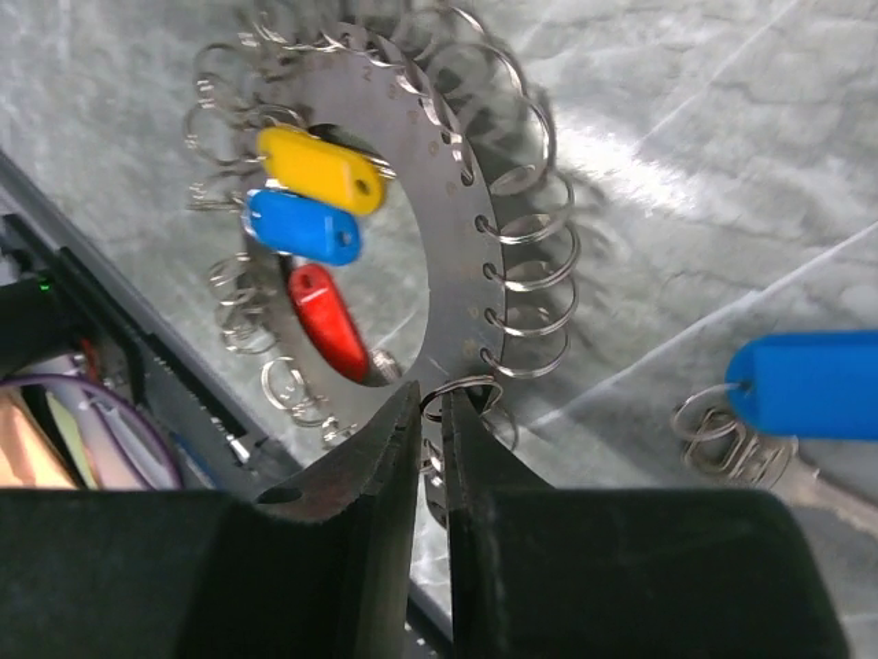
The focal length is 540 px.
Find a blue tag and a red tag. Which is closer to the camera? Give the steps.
Blue tag: at (810, 385), depth: about 10.6 cm
Red tag: at (318, 302), depth: about 20.7 cm
Compare the depths: 10.6 < 20.7
Closer: blue tag
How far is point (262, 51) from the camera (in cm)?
17.8
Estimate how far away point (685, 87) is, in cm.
10.6
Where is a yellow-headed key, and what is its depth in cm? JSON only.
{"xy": [327, 172], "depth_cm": 16.5}
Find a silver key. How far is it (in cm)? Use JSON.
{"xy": [757, 460], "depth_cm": 12.3}
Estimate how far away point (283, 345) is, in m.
0.24
